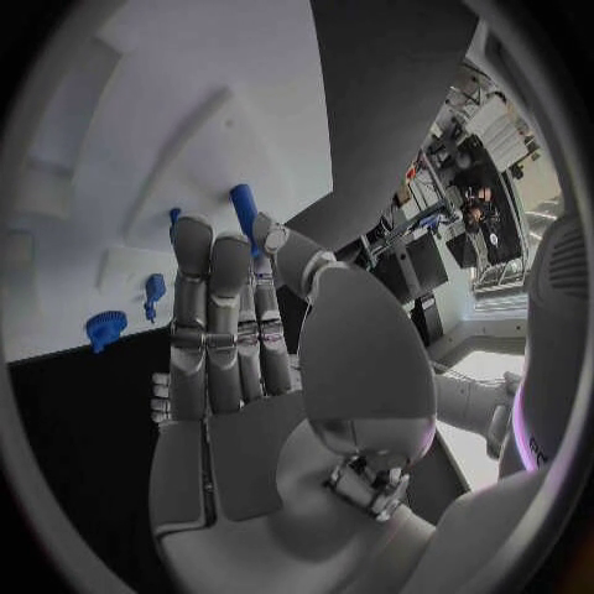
### Distance of the spot at (394, 271) relative to the blue peg @ (244, 204)?
A) 1228 mm
B) 1795 mm
A) 1228 mm

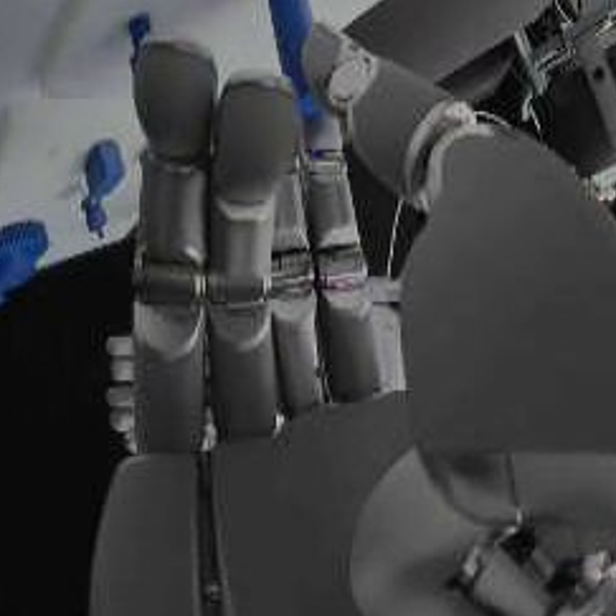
### Distance of the blue peg @ (290, 13) relative to the spot at (155, 8)?
A) 52 mm
B) 80 mm
A) 52 mm

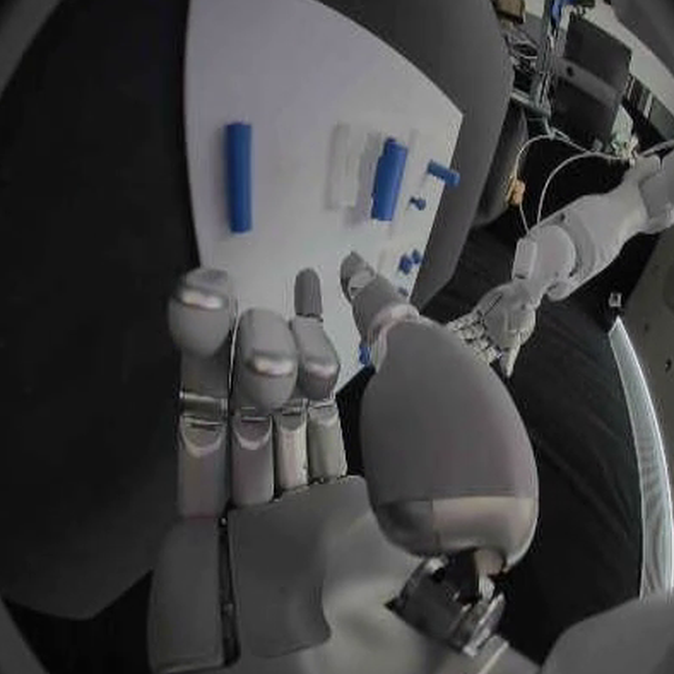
### Distance of the spot at (549, 354) relative to the bar @ (238, 178)?
A) 1932 mm
B) 3201 mm
A) 1932 mm

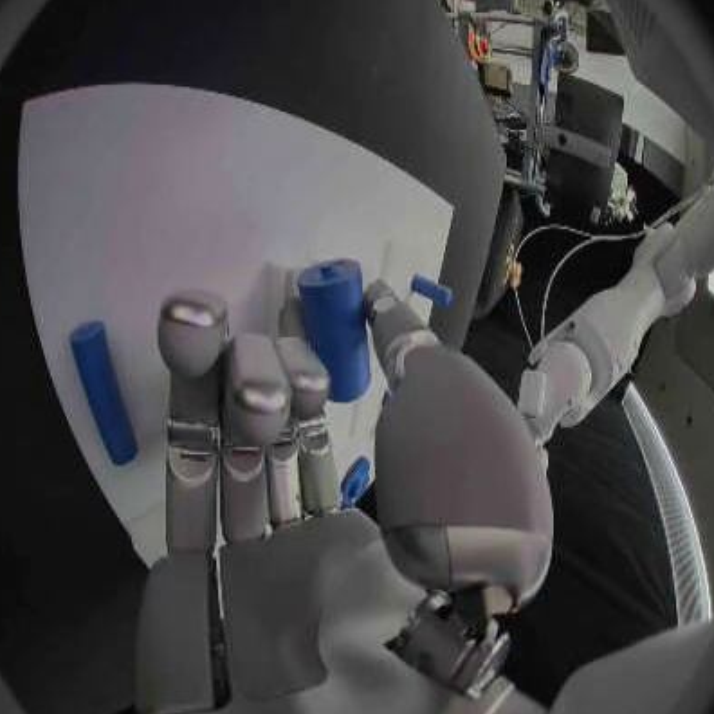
### Distance of the spot at (374, 181) relative to the spot at (220, 283)?
A) 124 mm
B) 67 mm
C) 19 mm
D) 36 mm
A) 124 mm

